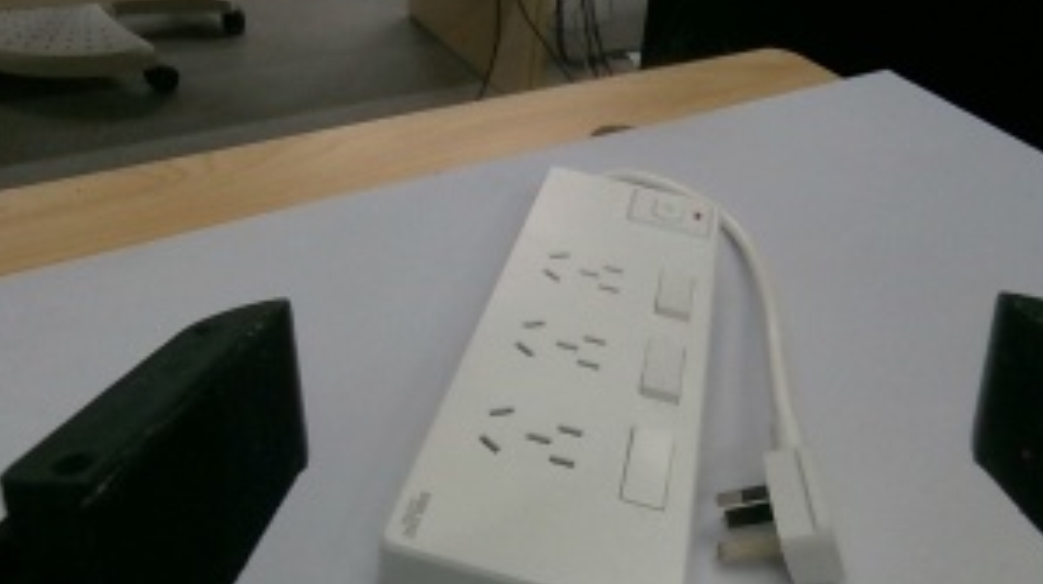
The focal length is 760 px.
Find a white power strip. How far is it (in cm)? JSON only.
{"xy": [540, 519], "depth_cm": 22.0}
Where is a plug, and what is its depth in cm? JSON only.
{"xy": [789, 505], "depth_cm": 22.7}
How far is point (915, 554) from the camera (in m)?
0.256
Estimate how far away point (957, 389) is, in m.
0.322
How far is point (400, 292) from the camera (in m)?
0.322
